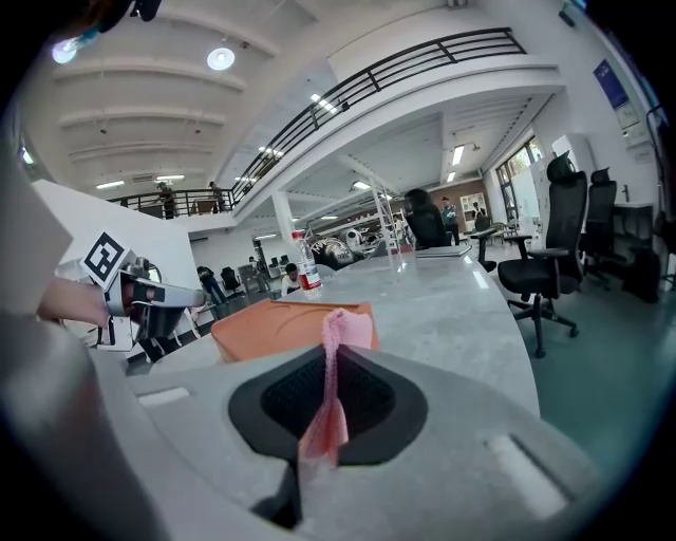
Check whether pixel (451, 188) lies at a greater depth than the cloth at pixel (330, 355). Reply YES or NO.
YES

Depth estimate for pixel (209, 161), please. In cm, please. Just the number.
356.5

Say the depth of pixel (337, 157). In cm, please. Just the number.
254.4

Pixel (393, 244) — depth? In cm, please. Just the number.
255.3

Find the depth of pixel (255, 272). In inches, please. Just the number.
193.8

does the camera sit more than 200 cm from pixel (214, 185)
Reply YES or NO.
YES

